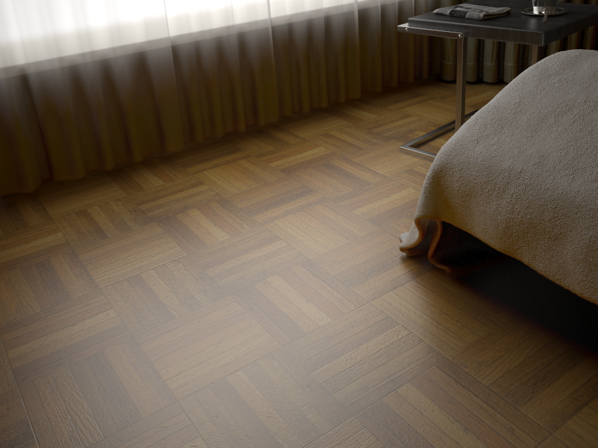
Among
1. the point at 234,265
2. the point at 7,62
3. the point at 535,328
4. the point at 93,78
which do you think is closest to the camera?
the point at 535,328

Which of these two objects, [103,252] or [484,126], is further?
[103,252]

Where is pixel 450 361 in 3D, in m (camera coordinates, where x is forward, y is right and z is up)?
(1.35, 0.33, -0.29)

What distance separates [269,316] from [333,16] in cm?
163

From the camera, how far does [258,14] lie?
95.9 inches

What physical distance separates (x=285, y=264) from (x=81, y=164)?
981 millimetres

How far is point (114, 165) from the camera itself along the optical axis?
7.68ft

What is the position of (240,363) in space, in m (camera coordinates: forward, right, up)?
(1.40, -0.13, -0.31)

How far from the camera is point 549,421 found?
119cm

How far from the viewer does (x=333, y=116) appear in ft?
9.17

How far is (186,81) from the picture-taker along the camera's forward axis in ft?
7.86

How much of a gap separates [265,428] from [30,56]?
1.51 meters

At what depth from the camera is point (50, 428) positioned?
128cm

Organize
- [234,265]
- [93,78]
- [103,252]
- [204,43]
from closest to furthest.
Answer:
[234,265] → [103,252] → [93,78] → [204,43]

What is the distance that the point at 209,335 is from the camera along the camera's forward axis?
1490mm

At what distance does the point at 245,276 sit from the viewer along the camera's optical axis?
5.56ft

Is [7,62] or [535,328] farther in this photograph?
[7,62]

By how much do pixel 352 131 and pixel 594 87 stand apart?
1293 mm

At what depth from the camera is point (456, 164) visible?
1.44m

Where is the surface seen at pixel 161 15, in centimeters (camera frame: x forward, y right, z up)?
(221, -51, 77)

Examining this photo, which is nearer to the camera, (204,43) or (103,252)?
(103,252)

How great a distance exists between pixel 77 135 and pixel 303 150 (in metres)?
0.86

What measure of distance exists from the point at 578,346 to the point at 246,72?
1.71 metres
